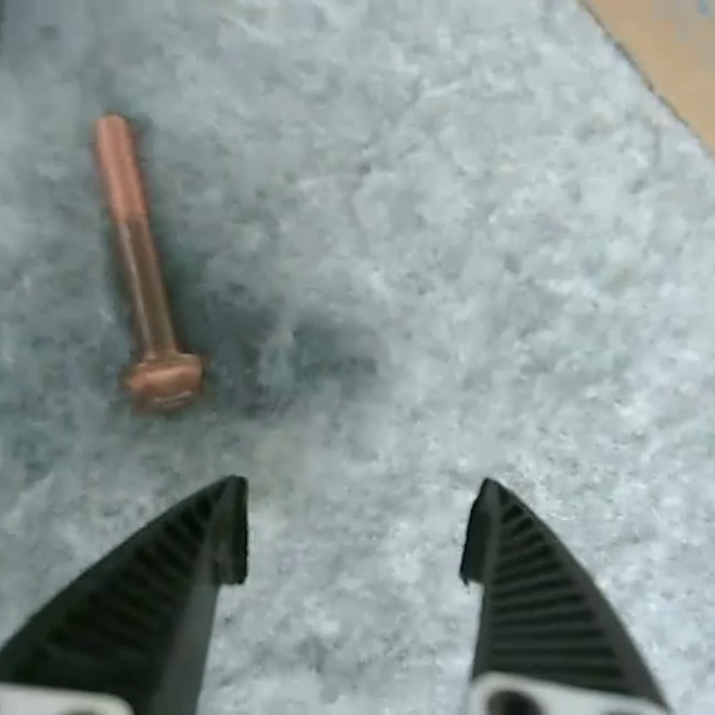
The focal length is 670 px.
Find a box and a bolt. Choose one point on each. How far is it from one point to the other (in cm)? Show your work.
Box: pixel (712, 66), depth ≈ 18.0 cm
Bolt: pixel (140, 261), depth ≈ 15.5 cm
Offset across the image ≈ 15.7 cm
Depth offset = 18.0 - 15.5 = 2.5 cm
Total distance = sqrt(offset across the image^2 + depth offset^2) = sqrt(15.7^2 + 2.5^2) = 15.9 cm
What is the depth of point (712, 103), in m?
0.18
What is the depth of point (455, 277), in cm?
16.5
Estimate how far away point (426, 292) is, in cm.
16.4
